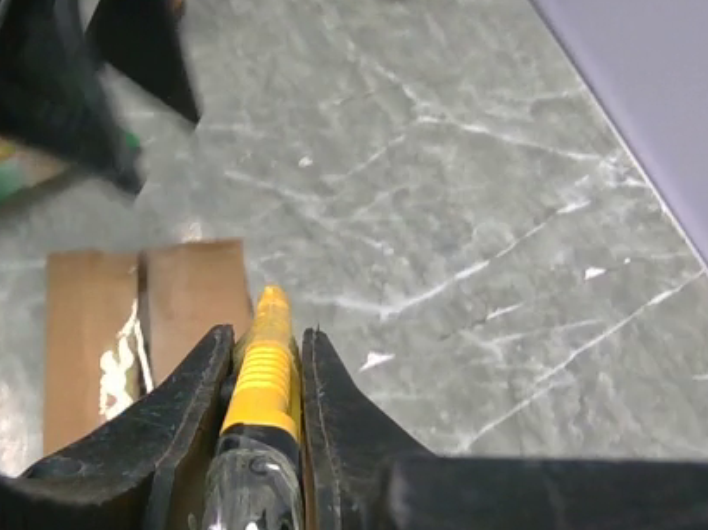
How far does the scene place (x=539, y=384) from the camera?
53.2 centimetres

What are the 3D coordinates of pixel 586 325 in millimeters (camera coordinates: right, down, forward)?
(182, 48, 554)

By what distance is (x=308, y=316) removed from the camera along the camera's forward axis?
0.526m

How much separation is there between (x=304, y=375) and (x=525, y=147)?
20.95 inches

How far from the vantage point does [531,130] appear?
0.616 metres

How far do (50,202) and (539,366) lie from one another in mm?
409

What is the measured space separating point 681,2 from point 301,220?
331 mm

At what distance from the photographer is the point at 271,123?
0.585 m

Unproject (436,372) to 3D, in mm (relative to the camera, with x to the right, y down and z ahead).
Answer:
(61, 81, 524)

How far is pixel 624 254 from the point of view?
582mm

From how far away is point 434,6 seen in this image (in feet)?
2.147

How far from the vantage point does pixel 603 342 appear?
55.1 cm

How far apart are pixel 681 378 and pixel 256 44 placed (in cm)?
45.3

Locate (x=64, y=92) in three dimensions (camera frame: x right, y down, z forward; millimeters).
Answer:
(-122, -73, 275)

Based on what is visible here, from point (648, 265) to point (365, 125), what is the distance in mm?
263

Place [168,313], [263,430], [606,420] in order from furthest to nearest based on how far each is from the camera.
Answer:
[606,420] → [168,313] → [263,430]

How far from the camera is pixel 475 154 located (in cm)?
59.9

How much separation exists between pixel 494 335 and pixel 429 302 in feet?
0.185

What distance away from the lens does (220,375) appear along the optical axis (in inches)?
4.62

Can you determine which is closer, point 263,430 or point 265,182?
point 263,430

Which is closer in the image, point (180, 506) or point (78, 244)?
point (180, 506)

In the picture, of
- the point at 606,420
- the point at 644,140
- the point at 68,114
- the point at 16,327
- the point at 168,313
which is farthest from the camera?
the point at 644,140

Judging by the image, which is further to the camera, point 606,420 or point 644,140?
point 644,140
